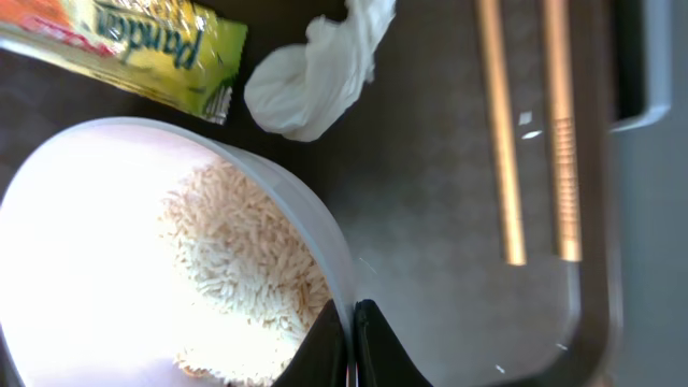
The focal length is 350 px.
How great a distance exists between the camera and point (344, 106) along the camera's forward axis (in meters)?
0.15

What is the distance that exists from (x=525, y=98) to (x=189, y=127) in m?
0.16

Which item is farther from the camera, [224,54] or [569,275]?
[569,275]

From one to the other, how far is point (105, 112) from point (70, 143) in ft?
0.15

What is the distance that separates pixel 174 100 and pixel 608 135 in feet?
0.65

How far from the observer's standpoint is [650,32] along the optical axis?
148mm

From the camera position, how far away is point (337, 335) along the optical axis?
0.235 feet

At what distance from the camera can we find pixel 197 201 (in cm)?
13.7

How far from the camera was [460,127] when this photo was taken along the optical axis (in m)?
0.17

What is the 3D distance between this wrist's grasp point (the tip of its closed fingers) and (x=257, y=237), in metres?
0.06

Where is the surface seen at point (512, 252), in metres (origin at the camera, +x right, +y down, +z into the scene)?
(0.084, 0.029, 0.177)

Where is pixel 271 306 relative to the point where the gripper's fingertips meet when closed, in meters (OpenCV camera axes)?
(-0.029, 0.010, 0.041)

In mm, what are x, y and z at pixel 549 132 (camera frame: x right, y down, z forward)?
(103, -31, 176)

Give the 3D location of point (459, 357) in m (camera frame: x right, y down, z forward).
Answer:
(0.058, 0.084, 0.179)

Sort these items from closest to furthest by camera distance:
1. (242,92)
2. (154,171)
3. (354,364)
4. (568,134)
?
1. (354,364)
2. (154,171)
3. (242,92)
4. (568,134)

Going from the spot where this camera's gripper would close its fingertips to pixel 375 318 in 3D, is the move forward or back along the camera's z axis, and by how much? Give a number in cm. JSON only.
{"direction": "back", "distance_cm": 1.7}

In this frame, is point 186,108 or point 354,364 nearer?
point 354,364

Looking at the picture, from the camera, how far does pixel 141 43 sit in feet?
0.47

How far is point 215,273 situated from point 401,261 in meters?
0.09

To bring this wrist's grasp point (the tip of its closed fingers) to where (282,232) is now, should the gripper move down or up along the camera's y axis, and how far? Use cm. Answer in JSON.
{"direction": "up", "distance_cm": 1.9}

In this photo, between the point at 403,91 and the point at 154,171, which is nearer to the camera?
the point at 154,171

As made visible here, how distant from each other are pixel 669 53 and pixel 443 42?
0.300 feet

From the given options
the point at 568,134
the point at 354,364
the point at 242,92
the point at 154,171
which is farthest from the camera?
the point at 568,134

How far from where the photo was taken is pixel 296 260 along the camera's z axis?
133 mm

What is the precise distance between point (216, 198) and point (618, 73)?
19.1 cm

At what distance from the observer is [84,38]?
0.454ft

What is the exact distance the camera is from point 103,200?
0.412 ft
